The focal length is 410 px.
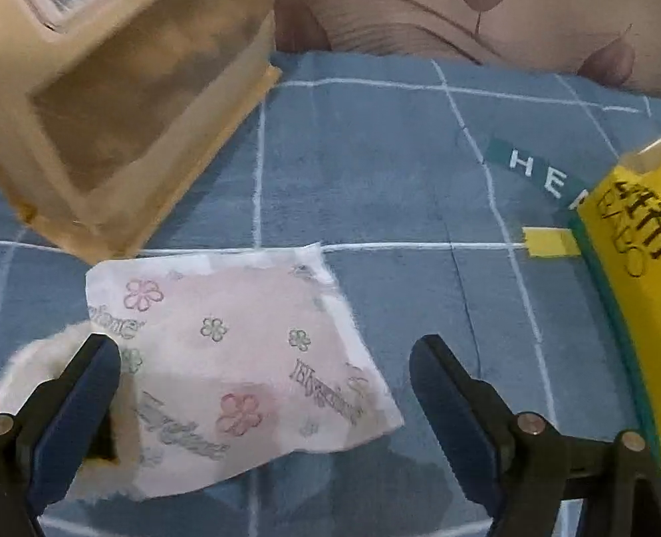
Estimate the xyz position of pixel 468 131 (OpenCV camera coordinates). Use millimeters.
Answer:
(86, -79, 228)

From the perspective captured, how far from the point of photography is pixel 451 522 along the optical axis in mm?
125

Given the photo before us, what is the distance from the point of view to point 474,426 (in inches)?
3.08

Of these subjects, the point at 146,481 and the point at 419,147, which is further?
the point at 419,147

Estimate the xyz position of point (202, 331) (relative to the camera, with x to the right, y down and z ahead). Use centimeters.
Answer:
(-3.8, 2.0, 11.9)

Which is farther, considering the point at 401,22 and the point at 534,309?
the point at 401,22

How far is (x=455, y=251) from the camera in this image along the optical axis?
0.605 ft

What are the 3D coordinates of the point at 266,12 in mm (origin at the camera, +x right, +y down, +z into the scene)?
(-32, -144, 196)

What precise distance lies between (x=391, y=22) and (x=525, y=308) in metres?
0.213

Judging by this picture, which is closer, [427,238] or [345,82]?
[427,238]

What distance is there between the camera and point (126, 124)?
0.424 feet

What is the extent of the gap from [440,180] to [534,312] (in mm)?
83

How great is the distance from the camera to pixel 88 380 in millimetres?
82

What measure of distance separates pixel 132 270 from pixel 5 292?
8.7 centimetres

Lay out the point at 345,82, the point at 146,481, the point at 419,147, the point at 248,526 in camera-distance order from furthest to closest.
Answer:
the point at 345,82 → the point at 419,147 → the point at 248,526 → the point at 146,481

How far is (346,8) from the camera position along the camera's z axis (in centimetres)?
24.0

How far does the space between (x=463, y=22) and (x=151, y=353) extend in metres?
0.297

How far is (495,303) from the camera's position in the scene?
17.3cm

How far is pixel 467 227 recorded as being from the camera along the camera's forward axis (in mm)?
192

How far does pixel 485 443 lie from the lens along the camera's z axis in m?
0.073

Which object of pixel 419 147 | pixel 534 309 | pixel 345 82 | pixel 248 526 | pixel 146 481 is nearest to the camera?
pixel 146 481

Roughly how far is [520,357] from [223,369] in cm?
12.3

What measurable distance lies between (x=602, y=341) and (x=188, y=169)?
0.222 m
